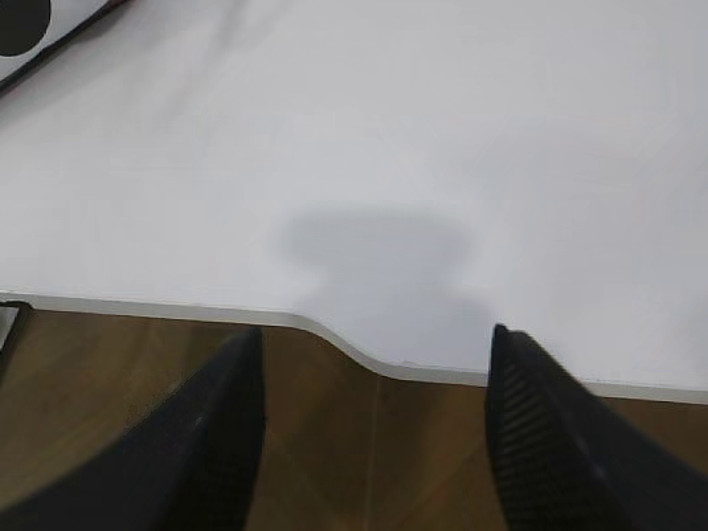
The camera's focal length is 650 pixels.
Estimate how far the spot at (x=154, y=400) lies from the spot at (x=150, y=256) in the physical scene.
Options: 939 mm | 506 mm
939 mm
distance from camera to the spot at (x=150, y=256)?
Options: 751 mm | 366 mm | 524 mm
366 mm
From this vantage point, how far off is the spot at (x=514, y=90)?
Options: 91 mm | 916 mm | 425 mm | 197 mm
425 mm
Which one is farther, camera-wise: the spot at (x=446, y=184) or the spot at (x=225, y=449)?
Options: the spot at (x=225, y=449) | the spot at (x=446, y=184)
the spot at (x=446, y=184)
What depth would a depth sensor at the camera report for the spot at (x=154, y=400)?
Options: 1233 mm | 577 mm
1233 mm
Is the spot at (x=420, y=363) nearer the camera than the spot at (x=164, y=21), or is it the reverse?
Options: the spot at (x=420, y=363) | the spot at (x=164, y=21)
the spot at (x=420, y=363)
Estimate the true distance between the spot at (x=514, y=90) and the spot at (x=446, y=184).
Options: 163 mm | 53 mm | 93 mm | 30 mm
93 mm
